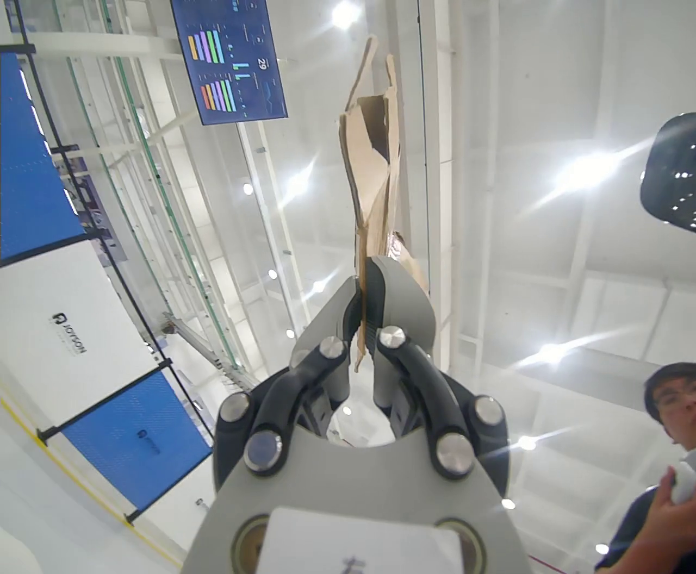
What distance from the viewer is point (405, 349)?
0.082 meters

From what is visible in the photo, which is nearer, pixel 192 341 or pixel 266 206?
pixel 266 206

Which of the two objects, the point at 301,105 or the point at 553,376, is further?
the point at 553,376

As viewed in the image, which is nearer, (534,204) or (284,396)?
(284,396)

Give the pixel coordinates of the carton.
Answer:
(371, 167)

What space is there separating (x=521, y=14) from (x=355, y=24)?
1.772 metres

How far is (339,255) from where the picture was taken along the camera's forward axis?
4.802 metres

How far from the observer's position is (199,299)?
6.051 m

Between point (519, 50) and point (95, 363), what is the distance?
5.204 m

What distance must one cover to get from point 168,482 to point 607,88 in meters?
6.317

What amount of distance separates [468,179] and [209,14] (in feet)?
11.044

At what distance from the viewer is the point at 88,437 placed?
2.245 metres

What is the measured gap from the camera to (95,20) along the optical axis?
3.268 metres

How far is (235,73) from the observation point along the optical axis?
8.619ft

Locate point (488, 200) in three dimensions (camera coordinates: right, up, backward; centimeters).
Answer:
(181.3, 88.7, -341.4)

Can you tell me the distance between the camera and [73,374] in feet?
7.059

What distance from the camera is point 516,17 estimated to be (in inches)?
94.88

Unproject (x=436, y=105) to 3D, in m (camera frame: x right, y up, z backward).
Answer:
(1.001, 1.889, -3.006)
